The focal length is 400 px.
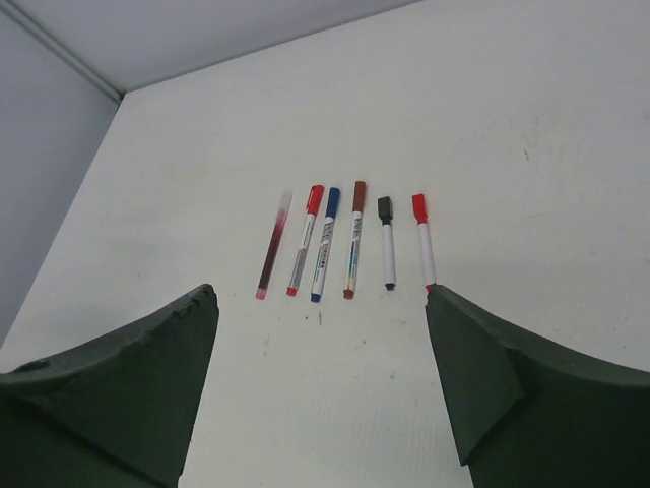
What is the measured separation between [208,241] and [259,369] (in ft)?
0.675

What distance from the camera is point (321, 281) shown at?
16.85 inches

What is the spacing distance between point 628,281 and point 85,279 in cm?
71.5

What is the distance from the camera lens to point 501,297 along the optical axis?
34.3cm

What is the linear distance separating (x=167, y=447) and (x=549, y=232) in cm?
35.0

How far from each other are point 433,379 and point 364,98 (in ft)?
1.206

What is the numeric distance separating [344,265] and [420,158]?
14.9cm

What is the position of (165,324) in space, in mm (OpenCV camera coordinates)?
(-41, 20, 101)

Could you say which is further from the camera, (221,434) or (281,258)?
(281,258)

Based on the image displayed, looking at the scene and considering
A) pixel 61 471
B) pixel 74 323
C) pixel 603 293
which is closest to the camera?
pixel 61 471

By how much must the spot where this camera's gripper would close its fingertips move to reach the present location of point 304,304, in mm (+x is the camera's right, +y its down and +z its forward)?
(-23, 45, 282)

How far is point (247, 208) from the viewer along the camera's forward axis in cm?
53.8

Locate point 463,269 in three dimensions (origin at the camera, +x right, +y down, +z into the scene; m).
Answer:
(0.128, 0.022, 0.369)

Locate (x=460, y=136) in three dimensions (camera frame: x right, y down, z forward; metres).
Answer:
(0.147, -0.121, 0.432)

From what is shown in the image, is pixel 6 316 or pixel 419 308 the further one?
pixel 6 316

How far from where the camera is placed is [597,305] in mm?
309

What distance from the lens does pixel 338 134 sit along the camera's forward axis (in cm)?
51.9

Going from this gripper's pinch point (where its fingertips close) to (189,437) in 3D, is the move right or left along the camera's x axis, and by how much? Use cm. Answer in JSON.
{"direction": "left", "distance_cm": 4.0}

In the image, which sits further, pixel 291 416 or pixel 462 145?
pixel 462 145

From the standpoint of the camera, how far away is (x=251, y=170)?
567 millimetres

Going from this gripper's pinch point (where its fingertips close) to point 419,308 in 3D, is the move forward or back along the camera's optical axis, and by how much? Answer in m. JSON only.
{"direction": "forward", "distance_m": 0.223}

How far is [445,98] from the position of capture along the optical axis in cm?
46.5

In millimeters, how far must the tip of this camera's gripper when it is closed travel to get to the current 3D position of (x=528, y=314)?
250

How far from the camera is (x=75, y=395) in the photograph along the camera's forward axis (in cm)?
6.4

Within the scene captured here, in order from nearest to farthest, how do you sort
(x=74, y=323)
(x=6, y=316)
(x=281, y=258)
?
1. (x=281, y=258)
2. (x=74, y=323)
3. (x=6, y=316)

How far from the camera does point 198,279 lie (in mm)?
522

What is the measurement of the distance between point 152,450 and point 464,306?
92mm
